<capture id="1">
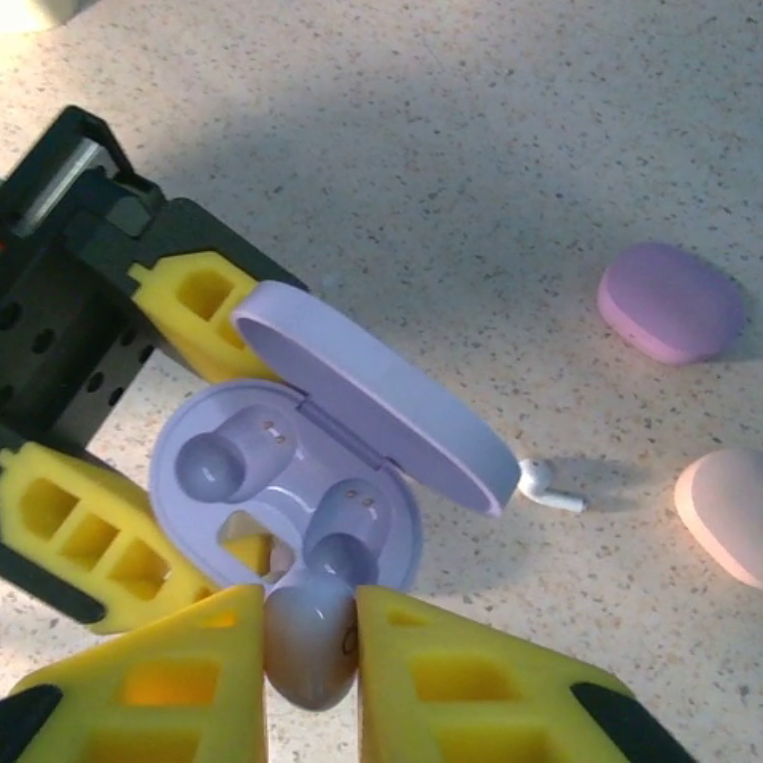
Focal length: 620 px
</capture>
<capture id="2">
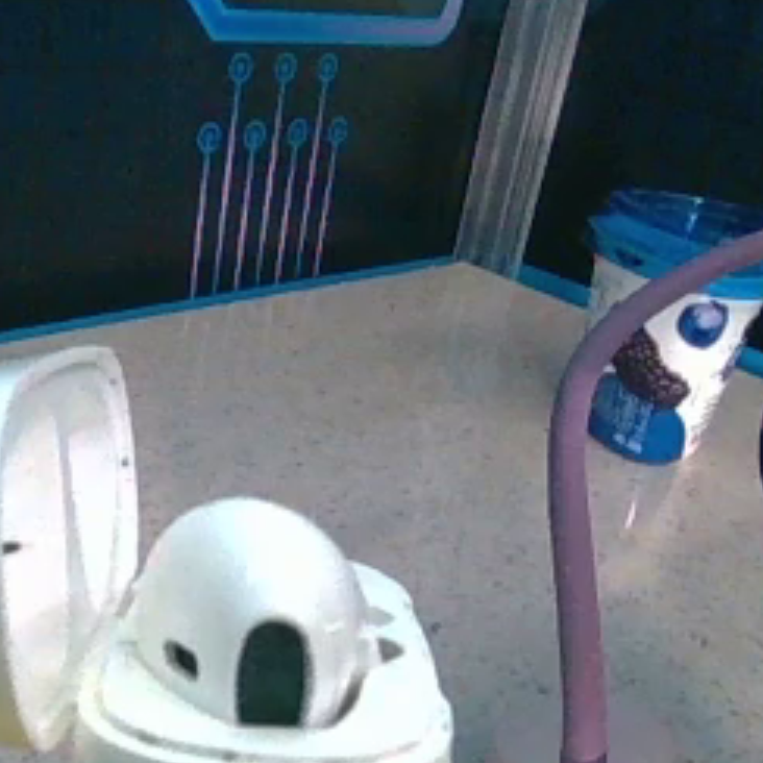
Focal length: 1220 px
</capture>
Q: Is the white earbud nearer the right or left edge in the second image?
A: left
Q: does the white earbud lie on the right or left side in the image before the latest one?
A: right
